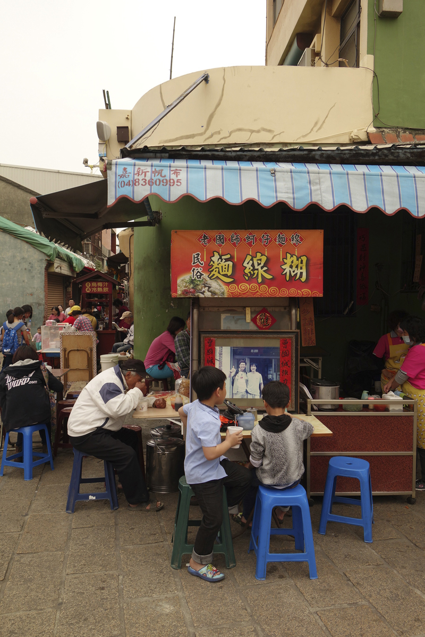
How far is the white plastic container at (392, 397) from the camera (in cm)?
457.4
